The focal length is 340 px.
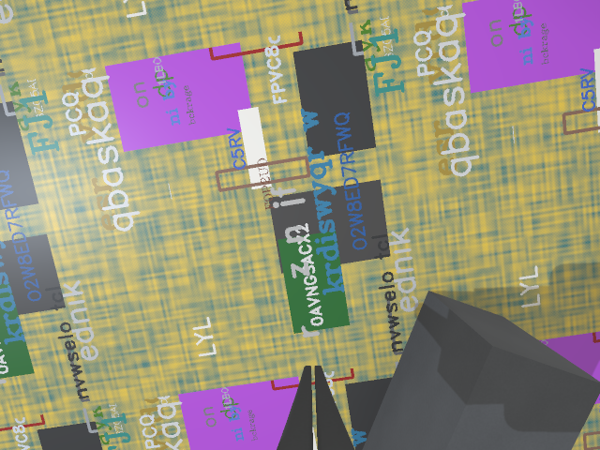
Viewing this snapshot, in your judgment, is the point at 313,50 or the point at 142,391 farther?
the point at 142,391

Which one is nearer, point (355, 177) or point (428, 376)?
point (428, 376)

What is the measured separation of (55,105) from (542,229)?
24.7 centimetres

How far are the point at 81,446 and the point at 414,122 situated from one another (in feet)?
0.81

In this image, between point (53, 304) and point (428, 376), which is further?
point (53, 304)

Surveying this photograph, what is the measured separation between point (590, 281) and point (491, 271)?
0.05 meters

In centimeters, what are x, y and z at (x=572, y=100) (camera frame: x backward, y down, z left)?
(-16.3, -5.9, -13.0)

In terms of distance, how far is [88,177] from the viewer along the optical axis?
0.17 m

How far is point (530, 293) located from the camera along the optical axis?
175 millimetres

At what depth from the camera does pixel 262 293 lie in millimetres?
176

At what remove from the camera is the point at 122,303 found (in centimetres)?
17.8

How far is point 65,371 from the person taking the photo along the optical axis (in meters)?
0.18

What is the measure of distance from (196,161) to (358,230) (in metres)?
0.09

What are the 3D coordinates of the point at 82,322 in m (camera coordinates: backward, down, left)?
(-0.179, 0.051, 0.114)

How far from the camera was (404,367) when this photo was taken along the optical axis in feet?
0.57

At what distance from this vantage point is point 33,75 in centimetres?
16.3

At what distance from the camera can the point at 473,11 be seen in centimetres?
15.9
